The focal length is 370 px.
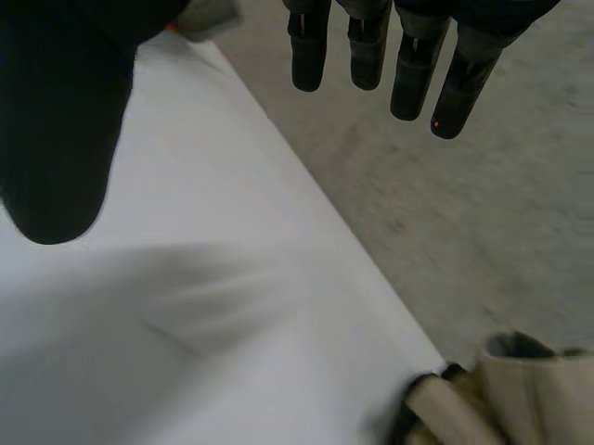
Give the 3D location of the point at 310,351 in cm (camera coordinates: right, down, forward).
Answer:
(1.4, 11.3, 31.1)

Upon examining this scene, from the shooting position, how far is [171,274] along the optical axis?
9.59 inches

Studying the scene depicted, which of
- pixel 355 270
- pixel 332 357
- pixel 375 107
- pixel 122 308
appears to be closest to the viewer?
pixel 122 308

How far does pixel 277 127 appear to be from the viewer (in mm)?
758

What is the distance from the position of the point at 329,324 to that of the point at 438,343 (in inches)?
13.70

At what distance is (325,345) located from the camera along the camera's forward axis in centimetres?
33.7

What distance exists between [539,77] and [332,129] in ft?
1.121

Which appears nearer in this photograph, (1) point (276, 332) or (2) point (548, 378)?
(2) point (548, 378)

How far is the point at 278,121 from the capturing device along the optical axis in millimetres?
757

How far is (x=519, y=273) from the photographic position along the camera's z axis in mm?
570

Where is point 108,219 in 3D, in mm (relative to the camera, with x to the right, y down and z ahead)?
(-119, 0, 232)

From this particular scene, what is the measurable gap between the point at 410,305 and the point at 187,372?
0.516 metres

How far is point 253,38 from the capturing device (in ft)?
2.573

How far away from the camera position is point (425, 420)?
0.243 m

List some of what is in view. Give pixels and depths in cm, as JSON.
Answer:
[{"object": "beige garment", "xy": [521, 389], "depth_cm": 21.4}]

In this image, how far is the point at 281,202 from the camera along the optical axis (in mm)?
486

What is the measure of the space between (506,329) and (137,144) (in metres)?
0.593

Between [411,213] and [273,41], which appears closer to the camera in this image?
[411,213]
